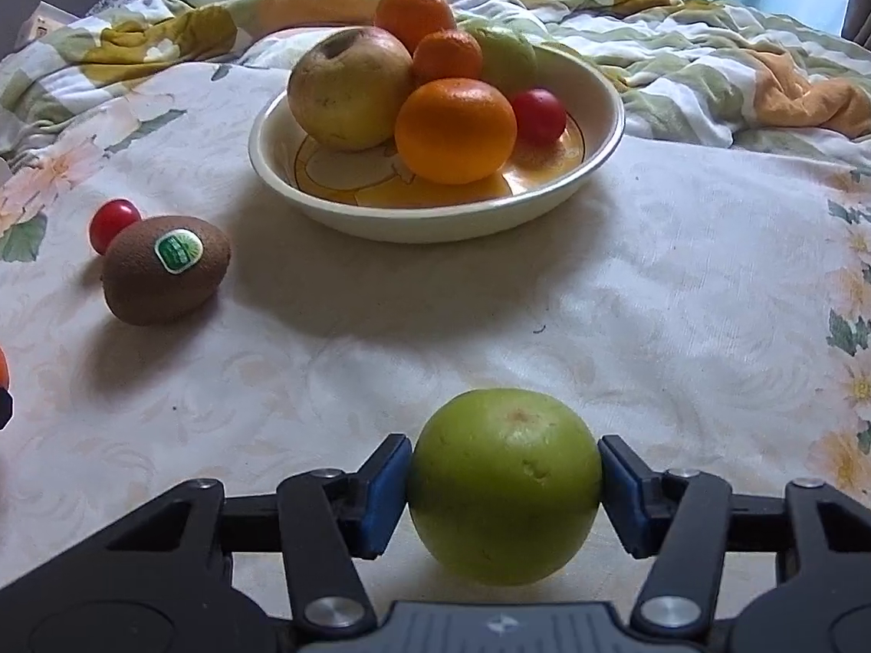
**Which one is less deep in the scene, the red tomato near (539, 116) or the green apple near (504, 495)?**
The green apple.

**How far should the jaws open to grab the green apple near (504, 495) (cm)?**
4.2 centimeters.

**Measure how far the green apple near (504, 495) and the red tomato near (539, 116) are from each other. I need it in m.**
0.227 meters.

